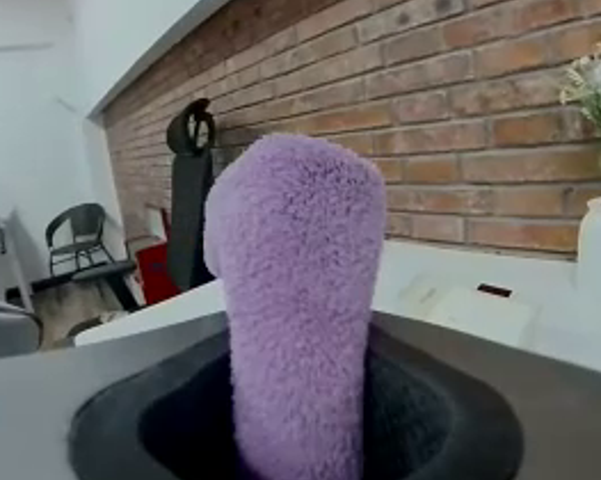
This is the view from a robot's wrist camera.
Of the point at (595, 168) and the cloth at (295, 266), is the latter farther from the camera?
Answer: No.
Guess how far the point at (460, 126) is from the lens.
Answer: 54.8 cm.
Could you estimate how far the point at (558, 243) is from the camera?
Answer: 49.7 cm.
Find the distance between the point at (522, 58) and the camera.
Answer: 42.4 cm.
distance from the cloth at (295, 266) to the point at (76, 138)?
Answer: 334.5 cm.
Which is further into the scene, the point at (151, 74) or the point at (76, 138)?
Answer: The point at (76, 138).
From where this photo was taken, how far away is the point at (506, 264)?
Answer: 54.7 cm.
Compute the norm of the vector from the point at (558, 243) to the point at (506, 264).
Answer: 9.3 cm.
